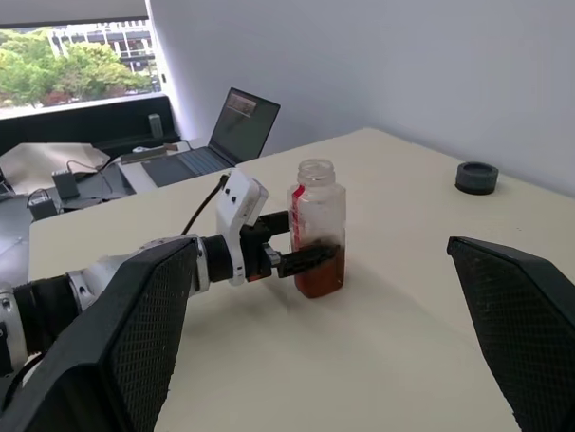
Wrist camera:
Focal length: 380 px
**Question:** Does the camera see pixel (379, 341) from a shorter distance than pixel (338, 101)?
A) No
B) Yes
**Answer:** B) Yes

**Question:** What's the spatial distance between the little brown drink at pixel (321, 272) and pixel (338, 101)?
A) 621 mm
B) 289 mm
**Answer:** A) 621 mm

**Question:** Is the little brown drink at pixel (321, 272) or is pixel (248, 158) the farther one from the camera?
A) the little brown drink at pixel (321, 272)
B) pixel (248, 158)
**Answer:** B) pixel (248, 158)

**Question:** Under 400 mm from the camera, pixel (309, 145)?
A) Yes
B) No
**Answer:** B) No

